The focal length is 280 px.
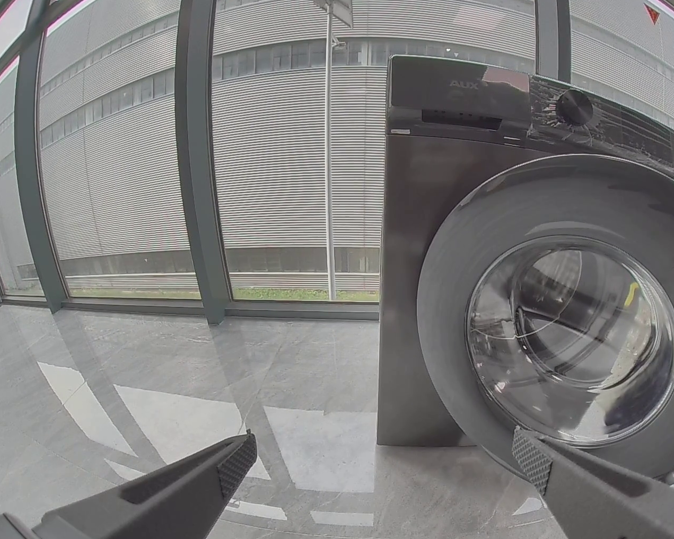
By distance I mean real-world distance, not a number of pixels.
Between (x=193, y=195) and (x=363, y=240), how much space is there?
758 millimetres

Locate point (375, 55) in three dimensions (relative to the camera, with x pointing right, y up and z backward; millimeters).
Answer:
(126, 865, -955)

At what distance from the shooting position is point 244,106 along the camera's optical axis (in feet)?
3.619

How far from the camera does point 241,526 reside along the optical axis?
0.444 meters

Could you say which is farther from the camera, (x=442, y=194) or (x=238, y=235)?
(x=238, y=235)

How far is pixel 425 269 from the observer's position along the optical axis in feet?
1.370

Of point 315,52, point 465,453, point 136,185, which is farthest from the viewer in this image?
point 136,185

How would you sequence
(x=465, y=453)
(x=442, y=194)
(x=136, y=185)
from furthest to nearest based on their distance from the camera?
(x=136, y=185)
(x=465, y=453)
(x=442, y=194)

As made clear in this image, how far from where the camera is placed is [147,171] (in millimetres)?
1241

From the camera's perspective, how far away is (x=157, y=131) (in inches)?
46.03

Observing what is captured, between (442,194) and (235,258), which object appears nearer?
(442,194)

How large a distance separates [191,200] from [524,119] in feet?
3.892

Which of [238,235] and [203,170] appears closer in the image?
[203,170]

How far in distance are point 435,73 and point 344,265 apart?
99.3 centimetres

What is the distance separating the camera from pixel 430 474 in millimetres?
539

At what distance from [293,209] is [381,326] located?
86.8 cm

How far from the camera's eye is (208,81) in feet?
3.491

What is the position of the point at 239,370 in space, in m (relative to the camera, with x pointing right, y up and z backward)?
(-0.369, -0.368, -0.972)

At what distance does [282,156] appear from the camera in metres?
1.156

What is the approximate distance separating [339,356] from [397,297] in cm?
64.1

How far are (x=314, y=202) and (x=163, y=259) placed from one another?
88.7cm

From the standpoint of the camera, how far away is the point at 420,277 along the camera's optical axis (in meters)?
0.434

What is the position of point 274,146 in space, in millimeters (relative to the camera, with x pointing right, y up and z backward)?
(-273, 528, -1147)
